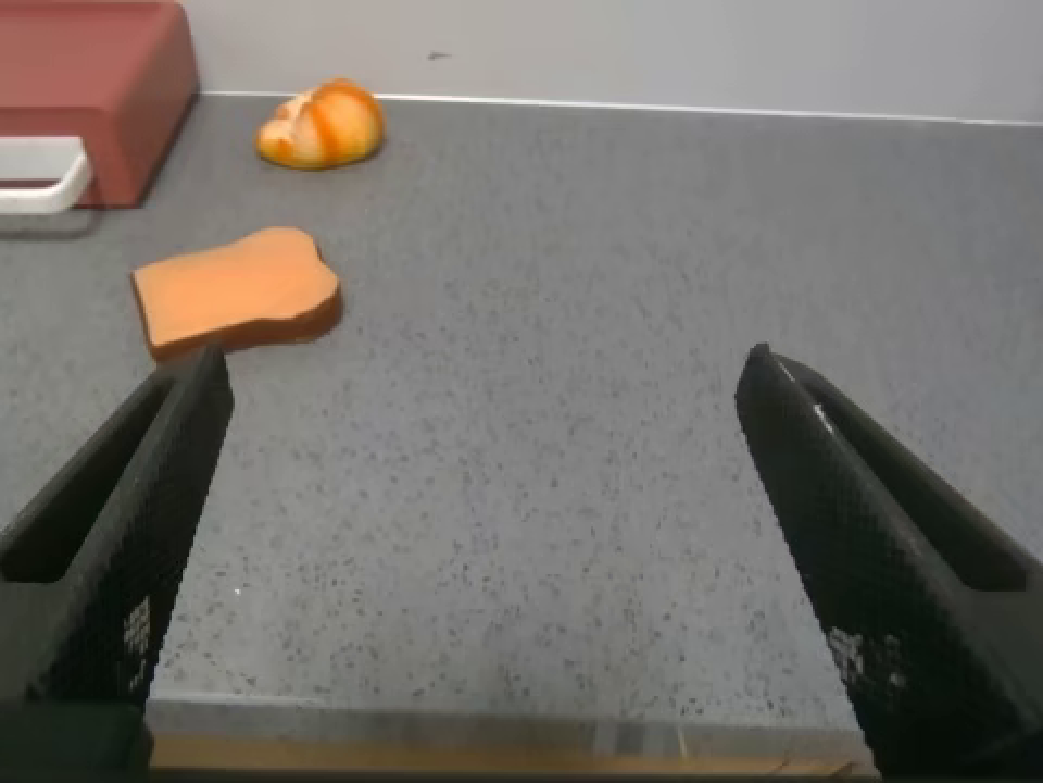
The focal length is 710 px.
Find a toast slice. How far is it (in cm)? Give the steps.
Position in the image: (237, 292)
Edges: (139, 306), (334, 276)
Size in pixels = √((334 − 139)² + (306 − 276)²) = 197 px
Physical size ≈ 11.7 cm
Depth = focal length × physical size / size in pixels = 710 × 11.7 / 197 = 42.2 cm
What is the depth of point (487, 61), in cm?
64.0
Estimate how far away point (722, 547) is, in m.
0.332
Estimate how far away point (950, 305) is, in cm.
46.1
